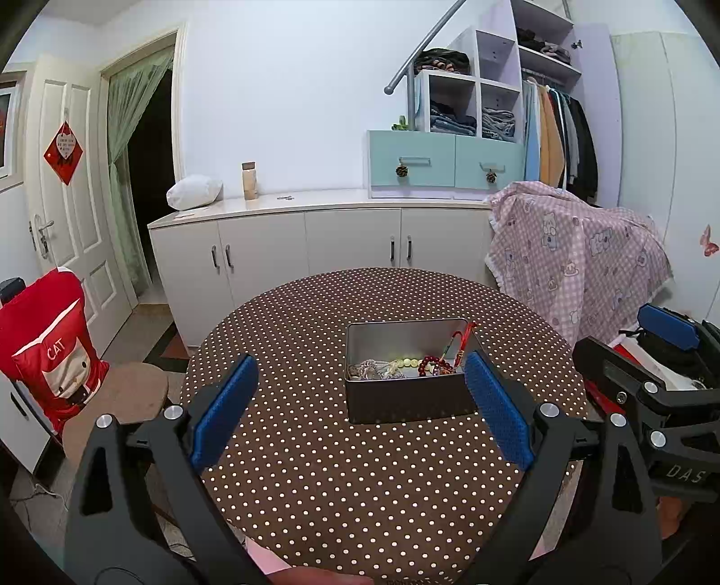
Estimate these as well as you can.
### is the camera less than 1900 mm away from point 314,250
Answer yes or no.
yes

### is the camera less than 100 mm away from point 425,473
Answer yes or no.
no

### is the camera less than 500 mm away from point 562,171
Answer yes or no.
no

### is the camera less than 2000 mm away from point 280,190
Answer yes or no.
yes

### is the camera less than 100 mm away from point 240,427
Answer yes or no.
no

